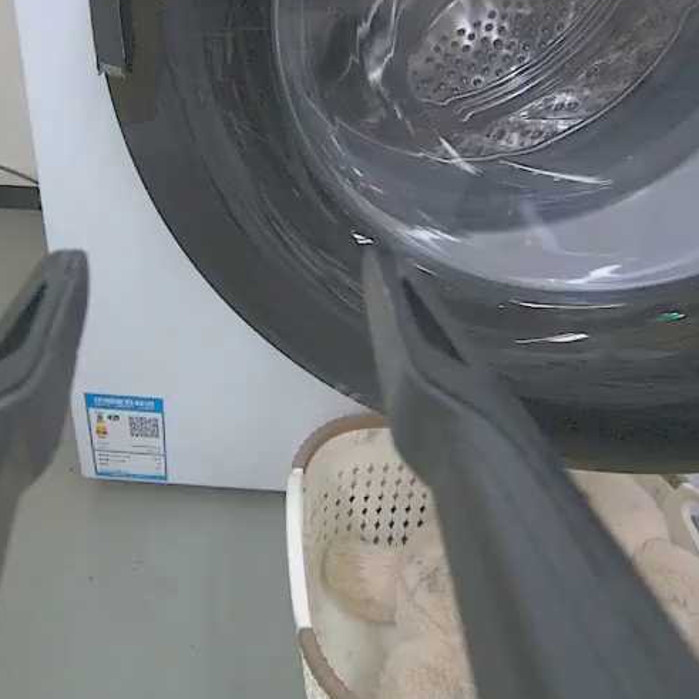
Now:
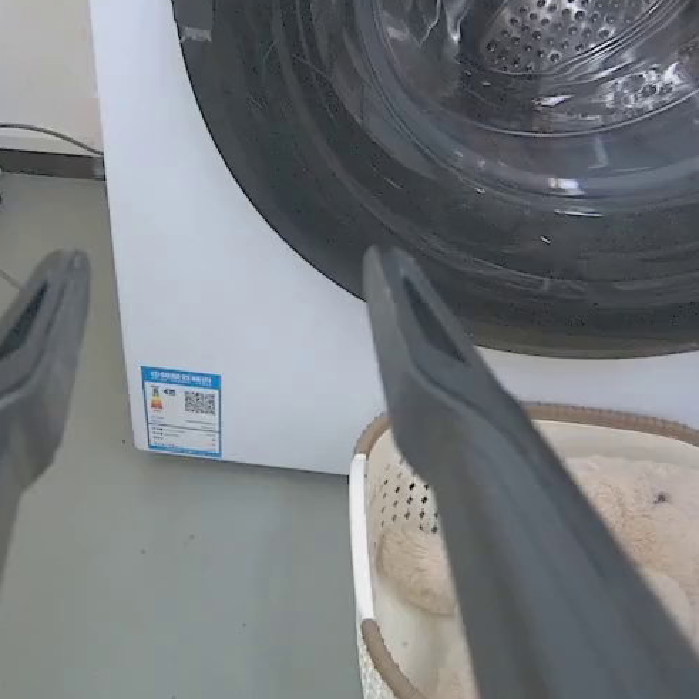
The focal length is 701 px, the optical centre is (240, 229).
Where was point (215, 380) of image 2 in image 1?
[158, 404]
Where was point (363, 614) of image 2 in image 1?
[300, 624]
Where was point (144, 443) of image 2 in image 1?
[91, 470]
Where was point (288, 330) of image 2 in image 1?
[225, 352]
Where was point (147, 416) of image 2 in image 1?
[92, 443]
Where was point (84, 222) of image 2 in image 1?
[26, 254]
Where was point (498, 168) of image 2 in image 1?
[416, 190]
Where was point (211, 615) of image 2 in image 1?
[159, 638]
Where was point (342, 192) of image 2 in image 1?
[268, 217]
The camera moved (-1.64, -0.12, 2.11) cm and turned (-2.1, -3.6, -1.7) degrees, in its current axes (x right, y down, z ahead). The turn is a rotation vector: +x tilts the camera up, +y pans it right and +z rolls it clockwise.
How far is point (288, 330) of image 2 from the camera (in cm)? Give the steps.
In image 1: (225, 352)
Lens distortion: small
Corrected for the turn = (225, 352) rotated by (2.1, 3.6, 1.7) degrees = (266, 326)
Shift in x = 266 - 288 = -22 px
Pixels from centre = 266 - 240 = 26 px
Depth = (focal length * move right - pixels from centre * move ahead) / shift = (701 * (-1.64) - 26 * 2.11) / (-22) = (-1149.64 - 54.86) / (-22) = -1204.5 / (-22) = 54.8 cm
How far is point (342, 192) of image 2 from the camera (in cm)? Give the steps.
In image 1: (268, 217)
Lens distortion: small
Corrected for the turn = (268, 217) rotated by (2.1, 3.6, 1.7) degrees = (313, 193)
Shift in x = 313 - 342 = -29 px
Pixels from centre = 313 - 240 = 73 px
Depth = (focal length * move right - pixels from centre * move ahead) / shift = (701 * (-1.64) - 73 * 2.11) / (-29) = (-1149.64 - 154.03) / (-29) = -1303.67 / (-29) = 45.0 cm
